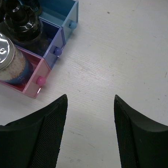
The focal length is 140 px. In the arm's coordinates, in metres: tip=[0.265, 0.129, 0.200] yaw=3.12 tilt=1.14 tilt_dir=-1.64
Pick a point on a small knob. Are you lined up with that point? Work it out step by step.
Small knob: pixel (41, 80)
Going straight down, the gripper lands at: (85, 109)
Gap right in the image ≈ -0.093 m
Gap up in the image ≈ 0.055 m
Image right, in the arm's axes = (cos(yaw), sin(yaw)) = (cos(3.12), sin(3.12)) = (-1.000, 0.022)
Image up, in the arm's axes = (-sin(yaw), cos(yaw)) = (-0.022, -1.000)
Move = gap right · image right + gap up · image up = -0.093 · (-1.000, 0.022) + 0.055 · (-0.022, -1.000) = (0.092, -0.057) m
Target = tip + move = (0.265, 0.129) + (0.092, -0.057) = (0.357, 0.072) m
Length of the move = √(0.092² + (-0.057)²) = 0.108 m
Lined up (within 0.02 m)? 0.108 ≥ 0.02, so no
